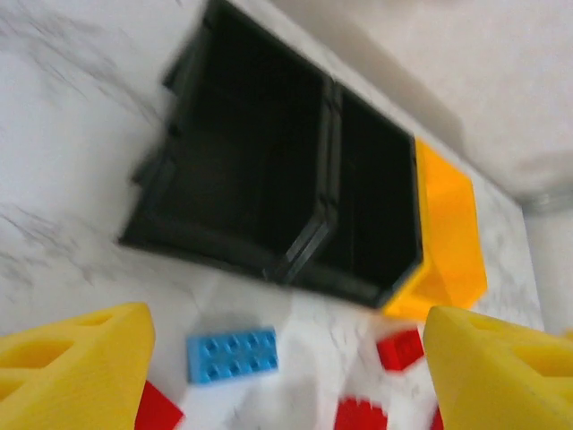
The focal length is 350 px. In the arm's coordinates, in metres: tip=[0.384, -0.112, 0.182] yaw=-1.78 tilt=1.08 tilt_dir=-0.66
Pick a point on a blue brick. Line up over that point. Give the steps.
Blue brick: pixel (235, 354)
Where the gripper would land: (118, 341)
Offset right in the image ≈ 0.073 m
Offset up in the image ≈ -0.005 m
Image right, in the arm's axes = (cos(yaw), sin(yaw)) = (cos(-1.78), sin(-1.78)) = (-0.208, -0.978)
Image up, in the arm's axes = (-sin(yaw), cos(yaw)) = (0.978, -0.208)
Move = offset right * image right + offset up * image up = 0.073 * (-0.208, -0.978) + (-0.005) * (0.978, -0.208) = (-0.020, -0.070) m
Goal = tip + move = (0.384, -0.112) + (-0.020, -0.070) = (0.364, -0.182) m
Distance to move = sqrt((-0.020)^2 + (-0.070)^2) = 0.073 m
Lined up to begin with (within 0.02 m)? 0.073 >= 0.02, so no
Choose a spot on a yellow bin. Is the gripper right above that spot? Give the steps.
Yellow bin: pixel (450, 278)
Where the gripper would land: (118, 341)
Offset right in the image ≈ 0.337 m
Offset up in the image ≈ 0.083 m
Image right, in the arm's axes = (cos(yaw), sin(yaw)) = (cos(-1.78), sin(-1.78)) = (-0.208, -0.978)
Image up, in the arm's axes = (-sin(yaw), cos(yaw)) = (0.978, -0.208)
Move = offset right * image right + offset up * image up = 0.337 * (-0.208, -0.978) + 0.083 * (0.978, -0.208) = (0.011, -0.347) m
Goal = tip + move = (0.384, -0.112) + (0.011, -0.347) = (0.395, -0.459) m
Distance to move = sqrt(0.011^2 + (-0.347)^2) = 0.347 m
Lined up (within 0.02 m)? 0.347 >= 0.02, so no
